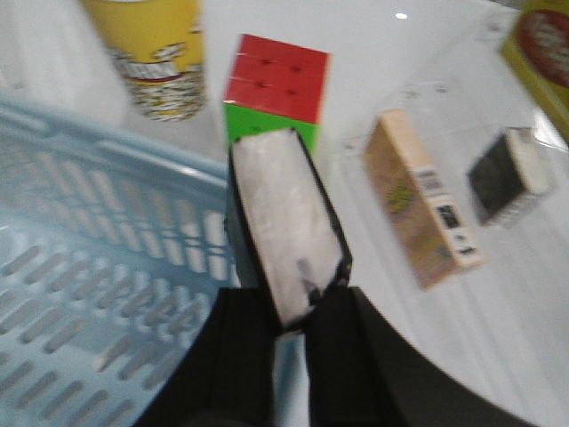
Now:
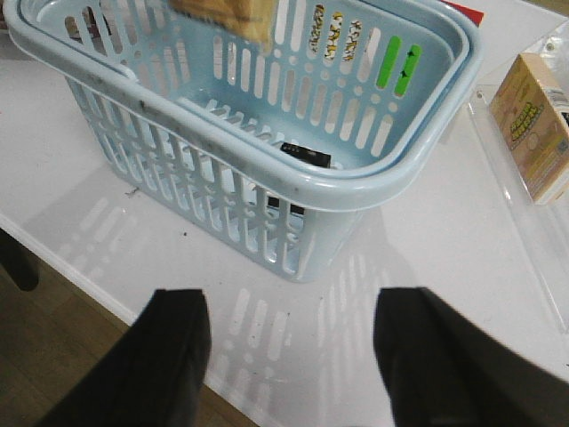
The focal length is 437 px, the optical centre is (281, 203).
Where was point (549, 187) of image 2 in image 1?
[435, 285]
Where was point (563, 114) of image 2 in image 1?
[438, 209]
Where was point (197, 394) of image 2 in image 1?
on the gripper
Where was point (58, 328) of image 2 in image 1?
out of view
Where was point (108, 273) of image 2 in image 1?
out of view
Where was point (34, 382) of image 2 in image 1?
out of view
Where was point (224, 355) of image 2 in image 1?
out of view
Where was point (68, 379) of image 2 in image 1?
out of view
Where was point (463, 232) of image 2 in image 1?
hidden
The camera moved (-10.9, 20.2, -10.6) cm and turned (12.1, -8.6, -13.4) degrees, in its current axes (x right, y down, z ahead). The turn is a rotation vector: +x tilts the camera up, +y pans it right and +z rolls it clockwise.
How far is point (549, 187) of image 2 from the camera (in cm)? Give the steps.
In image 1: (435, 285)
Lens distortion: small
With the camera's turn undone = (435, 285) rotated by (-12.1, 8.6, 13.4) degrees = (490, 443)
Parallax in y = 443 - 187 = 256 px
Pixels from centre = 443 - 203 = 240 px
Depth = (focal length * move down - pixels from centre * move ahead) / parallax = (437 * 20.2 - 240 * (-10.6)) / 256 = (8827.4 - (-2544)) / 256 = 11371.4 / 256 = 44.4 cm
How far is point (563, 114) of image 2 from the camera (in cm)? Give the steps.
In image 1: (438, 209)
Lens distortion: small
With the camera's turn undone = (438, 209) rotated by (-12.1, 8.6, 13.4) degrees = (506, 355)
Parallax in y = 355 - 114 = 241 px
Pixels from centre = 355 - 203 = 152 px
Depth = (focal length * move down - pixels from centre * move ahead) / parallax = (437 * 20.2 - 152 * (-10.6)) / 241 = (8827.4 - (-1611.2)) / 241 = 10438.6 / 241 = 43.3 cm
